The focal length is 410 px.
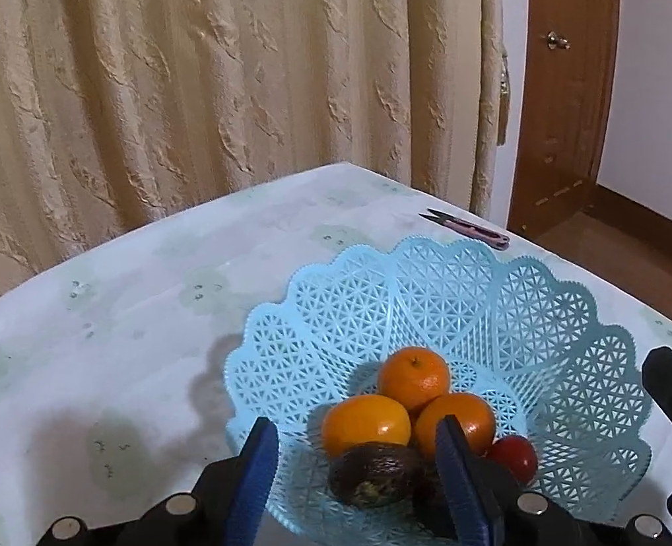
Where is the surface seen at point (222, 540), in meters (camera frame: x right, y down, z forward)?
(-0.023, 0.050, 0.063)

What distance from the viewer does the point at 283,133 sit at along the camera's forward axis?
0.769 m

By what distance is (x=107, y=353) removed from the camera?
281 mm

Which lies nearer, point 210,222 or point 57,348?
point 57,348

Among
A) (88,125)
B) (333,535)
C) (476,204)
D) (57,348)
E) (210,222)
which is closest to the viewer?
(333,535)

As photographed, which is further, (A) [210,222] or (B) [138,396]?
(A) [210,222]

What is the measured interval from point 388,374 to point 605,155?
2.400 meters

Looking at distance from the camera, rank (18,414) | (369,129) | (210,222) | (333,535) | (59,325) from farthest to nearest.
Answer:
(369,129) > (210,222) > (59,325) > (18,414) > (333,535)

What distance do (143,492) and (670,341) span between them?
1.280ft

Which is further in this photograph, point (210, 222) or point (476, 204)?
point (476, 204)

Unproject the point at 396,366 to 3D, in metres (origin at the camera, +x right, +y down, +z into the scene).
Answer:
(0.032, 0.048, 0.207)

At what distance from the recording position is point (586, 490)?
0.134m

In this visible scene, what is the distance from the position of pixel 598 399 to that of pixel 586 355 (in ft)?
0.098

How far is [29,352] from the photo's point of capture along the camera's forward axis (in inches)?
11.24

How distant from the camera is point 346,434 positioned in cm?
17.7

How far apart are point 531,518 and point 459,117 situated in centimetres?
92.3

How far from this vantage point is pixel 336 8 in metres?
0.610

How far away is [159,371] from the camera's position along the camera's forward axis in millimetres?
263

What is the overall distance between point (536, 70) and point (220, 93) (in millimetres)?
1211

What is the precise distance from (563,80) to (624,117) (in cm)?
73.9

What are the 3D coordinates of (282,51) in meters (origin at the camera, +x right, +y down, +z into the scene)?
(-0.103, -0.418, 0.677)

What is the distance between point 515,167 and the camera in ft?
4.594

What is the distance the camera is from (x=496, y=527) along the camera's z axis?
6.4 centimetres
